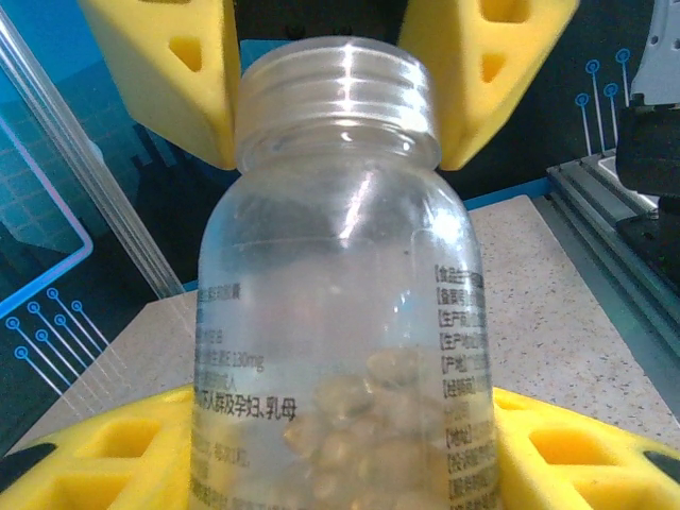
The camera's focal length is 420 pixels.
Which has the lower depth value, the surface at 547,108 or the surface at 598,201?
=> The surface at 598,201.
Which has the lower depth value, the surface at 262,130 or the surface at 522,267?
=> The surface at 262,130.
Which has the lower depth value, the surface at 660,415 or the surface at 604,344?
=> The surface at 660,415.
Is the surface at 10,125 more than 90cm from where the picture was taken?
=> No.
